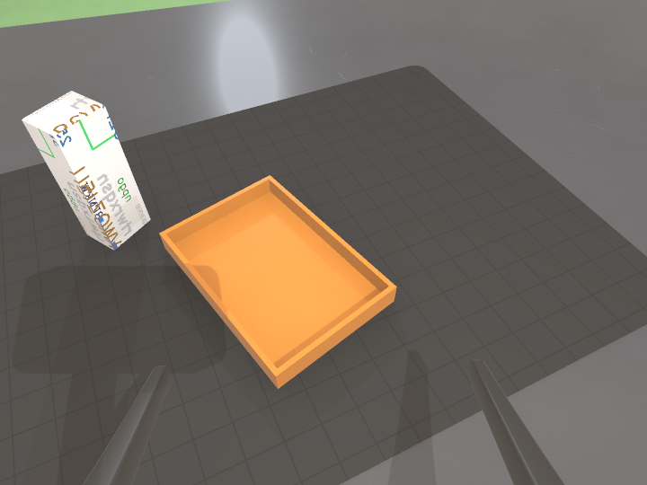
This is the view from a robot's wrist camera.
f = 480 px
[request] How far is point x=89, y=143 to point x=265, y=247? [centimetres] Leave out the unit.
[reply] 8.0
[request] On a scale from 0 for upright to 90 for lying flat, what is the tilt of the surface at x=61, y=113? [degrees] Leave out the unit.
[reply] 90
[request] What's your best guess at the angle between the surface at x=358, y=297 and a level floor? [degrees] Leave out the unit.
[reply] 0
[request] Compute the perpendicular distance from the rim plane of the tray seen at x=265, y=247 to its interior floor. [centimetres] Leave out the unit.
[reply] 0.8
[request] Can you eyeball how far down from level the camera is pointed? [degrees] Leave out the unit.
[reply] 49
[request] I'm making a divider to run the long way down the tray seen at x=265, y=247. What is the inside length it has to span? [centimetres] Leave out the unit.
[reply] 8.1
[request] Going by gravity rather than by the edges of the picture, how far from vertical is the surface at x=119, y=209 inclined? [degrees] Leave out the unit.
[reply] 0
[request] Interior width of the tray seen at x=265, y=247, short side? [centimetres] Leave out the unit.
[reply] 5.4
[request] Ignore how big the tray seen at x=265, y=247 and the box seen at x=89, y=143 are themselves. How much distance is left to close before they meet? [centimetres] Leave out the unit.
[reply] 1.8
